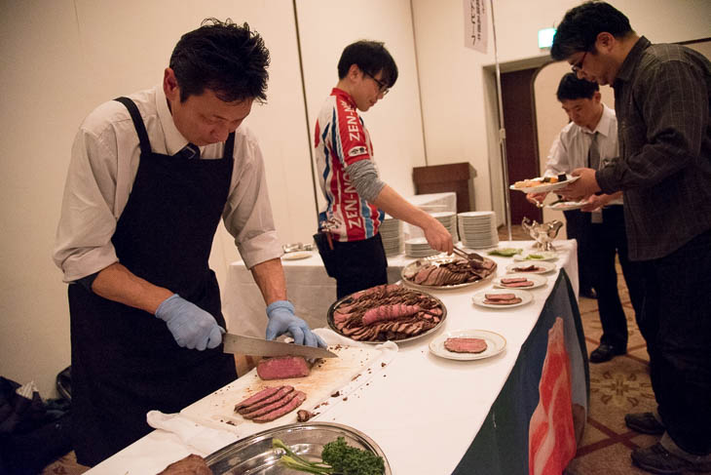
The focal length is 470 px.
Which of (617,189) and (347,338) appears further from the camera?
(617,189)

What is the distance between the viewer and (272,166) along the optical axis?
433cm

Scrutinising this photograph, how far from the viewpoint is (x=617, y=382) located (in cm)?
284

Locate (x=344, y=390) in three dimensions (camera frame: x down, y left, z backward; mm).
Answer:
(384, 28, -1178)

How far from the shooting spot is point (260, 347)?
4.13ft

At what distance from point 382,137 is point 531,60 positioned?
2.56 metres

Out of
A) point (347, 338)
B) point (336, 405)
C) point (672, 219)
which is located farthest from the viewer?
point (672, 219)

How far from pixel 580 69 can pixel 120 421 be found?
2.18m

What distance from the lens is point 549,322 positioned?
1707 millimetres

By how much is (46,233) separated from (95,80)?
1006mm

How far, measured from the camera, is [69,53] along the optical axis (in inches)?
110

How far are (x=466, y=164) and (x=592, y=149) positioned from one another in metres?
3.58

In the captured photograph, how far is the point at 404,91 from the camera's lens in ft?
23.1

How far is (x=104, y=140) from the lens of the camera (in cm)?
121

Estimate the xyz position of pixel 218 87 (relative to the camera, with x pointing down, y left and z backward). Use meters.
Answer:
(-0.37, 0.34, -1.16)

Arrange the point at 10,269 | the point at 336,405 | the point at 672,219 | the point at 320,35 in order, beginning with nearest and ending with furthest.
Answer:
the point at 336,405
the point at 672,219
the point at 10,269
the point at 320,35

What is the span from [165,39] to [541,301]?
124 inches

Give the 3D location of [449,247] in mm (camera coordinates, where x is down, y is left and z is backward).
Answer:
(41, -397, -1980)

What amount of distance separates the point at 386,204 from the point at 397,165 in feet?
15.9

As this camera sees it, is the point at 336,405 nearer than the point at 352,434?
No

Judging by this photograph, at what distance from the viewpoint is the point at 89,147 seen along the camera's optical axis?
1.20m

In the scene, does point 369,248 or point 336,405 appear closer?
point 336,405

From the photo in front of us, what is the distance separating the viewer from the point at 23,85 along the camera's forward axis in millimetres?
2570
